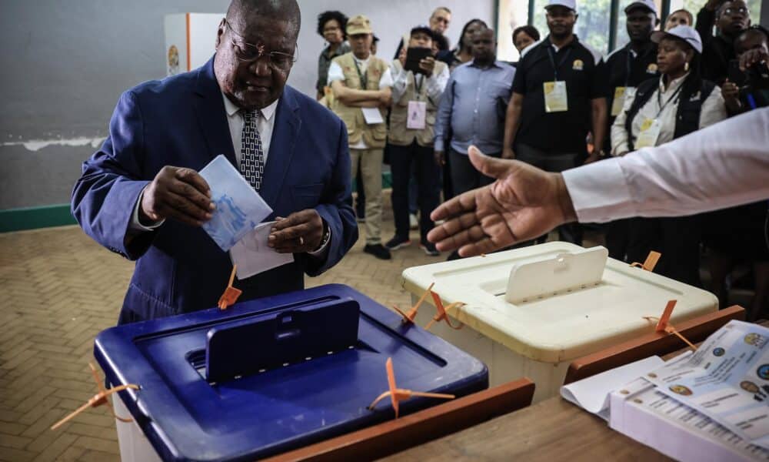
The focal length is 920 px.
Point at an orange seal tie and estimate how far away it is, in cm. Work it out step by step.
Pixel: (98, 400)
Edge pixels: (51, 426), (133, 383)
Span in the image = √((133 - 51)² + (426 - 383)²) = 93 px
Real span ≈ 15.5 cm
Distance = focal length · real span / span in the image = 920 · 15.5 / 93 = 153.3 cm
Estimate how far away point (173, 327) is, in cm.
176.6
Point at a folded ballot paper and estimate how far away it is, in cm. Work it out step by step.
Pixel: (231, 204)
Edge pixels: (220, 154), (239, 239)
Span in the image = √((239 - 220)² + (239 - 154)²) = 87 px
Real span ≈ 18.4 cm
Distance = focal length · real span / span in the image = 920 · 18.4 / 87 = 194.6 cm
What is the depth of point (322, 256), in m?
2.173
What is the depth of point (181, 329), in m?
1.772
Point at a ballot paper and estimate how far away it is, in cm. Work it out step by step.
Pixel: (605, 385)
Edge pixels: (570, 402), (661, 359)
Span in the image = √((661 - 570)² + (402 - 359)²) = 101 px
Real span ≈ 18.1 cm
Distance = focal length · real span / span in the image = 920 · 18.1 / 101 = 164.9 cm
